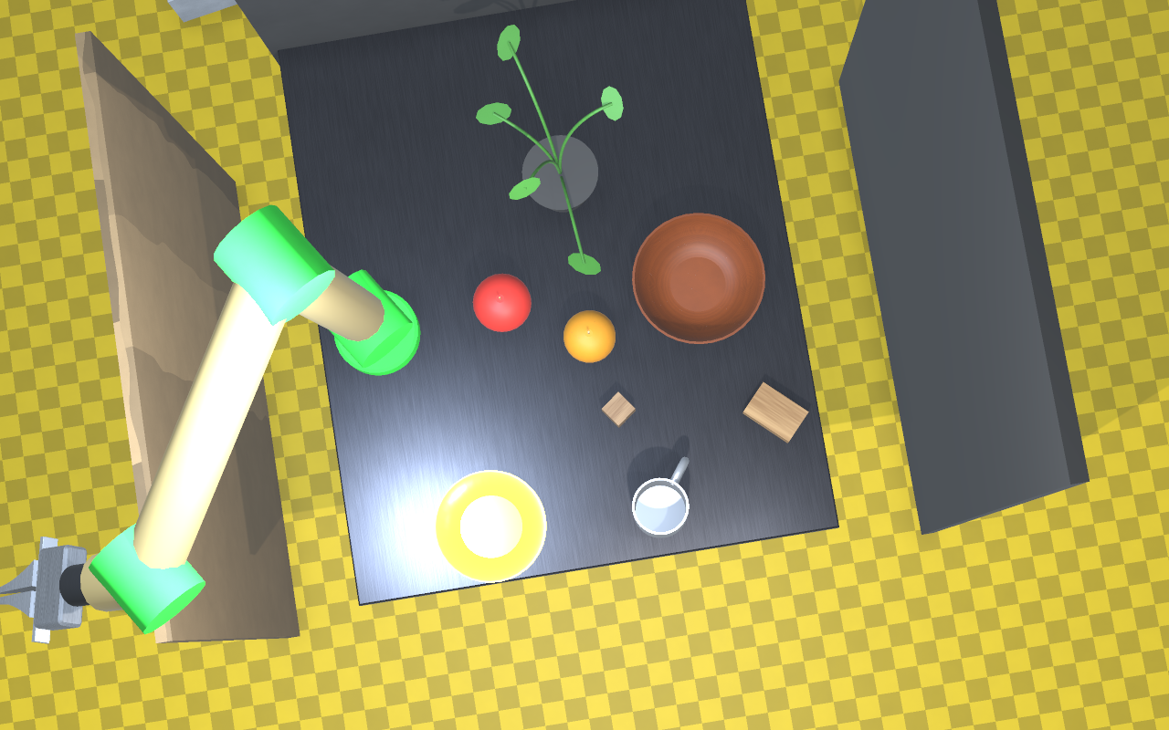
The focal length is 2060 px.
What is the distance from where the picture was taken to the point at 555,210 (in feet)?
8.546

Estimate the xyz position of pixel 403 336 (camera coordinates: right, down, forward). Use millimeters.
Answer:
(-223, -35, 2532)

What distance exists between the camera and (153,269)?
8.878 ft

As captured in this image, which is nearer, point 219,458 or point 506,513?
point 219,458

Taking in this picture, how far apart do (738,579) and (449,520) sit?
2.798 ft

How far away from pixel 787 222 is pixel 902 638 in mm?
704

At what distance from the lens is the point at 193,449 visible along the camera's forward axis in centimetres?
206.3

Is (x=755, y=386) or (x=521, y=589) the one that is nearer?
(x=755, y=386)

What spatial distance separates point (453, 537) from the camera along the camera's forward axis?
2.605 m

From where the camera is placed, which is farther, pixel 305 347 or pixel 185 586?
pixel 305 347

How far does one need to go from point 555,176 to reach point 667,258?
18.3 centimetres

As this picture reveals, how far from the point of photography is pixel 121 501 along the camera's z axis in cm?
338.6

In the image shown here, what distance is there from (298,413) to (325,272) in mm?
1409

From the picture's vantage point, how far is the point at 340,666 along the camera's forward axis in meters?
3.340

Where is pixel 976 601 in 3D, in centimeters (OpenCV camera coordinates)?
(63.1, 38.1, 331.6)

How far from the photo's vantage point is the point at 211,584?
107.87 inches

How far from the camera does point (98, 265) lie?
11.276 ft
